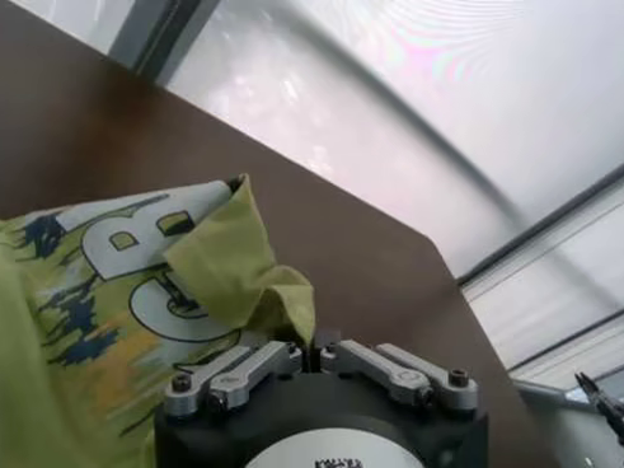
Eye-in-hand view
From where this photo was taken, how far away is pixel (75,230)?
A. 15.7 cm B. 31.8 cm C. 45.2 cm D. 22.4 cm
B
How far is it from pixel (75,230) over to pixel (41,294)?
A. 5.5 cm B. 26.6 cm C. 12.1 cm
A
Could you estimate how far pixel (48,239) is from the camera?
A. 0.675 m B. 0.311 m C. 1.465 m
B
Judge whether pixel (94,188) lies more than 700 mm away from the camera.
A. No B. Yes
A
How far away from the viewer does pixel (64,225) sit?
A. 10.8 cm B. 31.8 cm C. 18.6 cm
B
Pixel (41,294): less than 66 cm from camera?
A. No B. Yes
B
